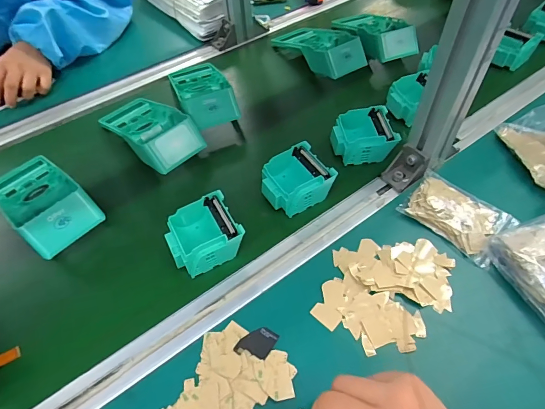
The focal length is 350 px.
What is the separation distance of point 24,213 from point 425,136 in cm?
50.1

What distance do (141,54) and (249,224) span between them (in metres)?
0.497

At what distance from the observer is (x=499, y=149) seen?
48.0cm

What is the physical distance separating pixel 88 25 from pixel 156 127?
31.8 centimetres

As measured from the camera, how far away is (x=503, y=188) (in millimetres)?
467

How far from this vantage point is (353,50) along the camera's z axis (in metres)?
0.586

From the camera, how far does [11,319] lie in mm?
385

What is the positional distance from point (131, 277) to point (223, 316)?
135mm

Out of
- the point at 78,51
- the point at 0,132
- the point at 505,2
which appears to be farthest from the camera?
the point at 78,51

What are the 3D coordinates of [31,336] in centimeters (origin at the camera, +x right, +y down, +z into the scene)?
(-25.2, 13.8, 37.8)

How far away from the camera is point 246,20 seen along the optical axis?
672 mm

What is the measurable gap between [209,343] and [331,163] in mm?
285

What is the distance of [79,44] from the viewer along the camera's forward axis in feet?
2.126

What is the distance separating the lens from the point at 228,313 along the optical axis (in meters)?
0.372

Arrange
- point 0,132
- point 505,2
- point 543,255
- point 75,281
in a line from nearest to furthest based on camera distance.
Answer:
point 505,2, point 543,255, point 75,281, point 0,132

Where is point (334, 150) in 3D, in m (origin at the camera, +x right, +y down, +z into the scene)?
(0.089, -0.076, 0.502)

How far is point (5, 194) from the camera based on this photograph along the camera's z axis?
470 millimetres

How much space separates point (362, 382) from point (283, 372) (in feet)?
0.391

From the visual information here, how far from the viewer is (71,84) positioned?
645 mm

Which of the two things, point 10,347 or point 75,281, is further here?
point 75,281

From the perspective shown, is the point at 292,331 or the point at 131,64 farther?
the point at 131,64

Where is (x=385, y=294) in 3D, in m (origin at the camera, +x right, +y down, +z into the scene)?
(0.119, 0.095, 0.371)

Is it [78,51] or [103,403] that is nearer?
[103,403]
